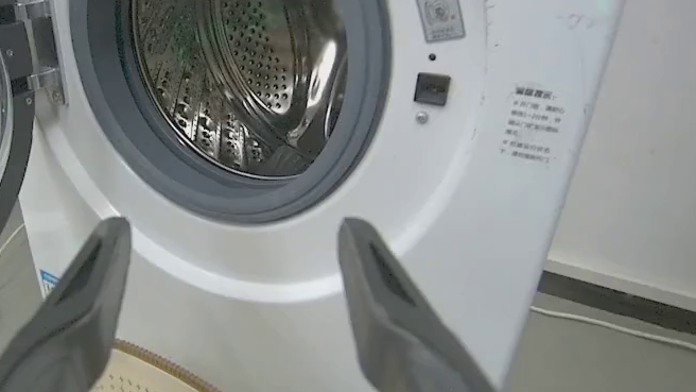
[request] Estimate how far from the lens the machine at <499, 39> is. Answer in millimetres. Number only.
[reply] 349
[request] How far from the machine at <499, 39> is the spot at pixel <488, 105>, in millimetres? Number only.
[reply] 41
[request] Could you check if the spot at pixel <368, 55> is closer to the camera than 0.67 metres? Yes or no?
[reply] Yes
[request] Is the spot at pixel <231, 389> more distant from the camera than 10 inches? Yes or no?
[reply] Yes
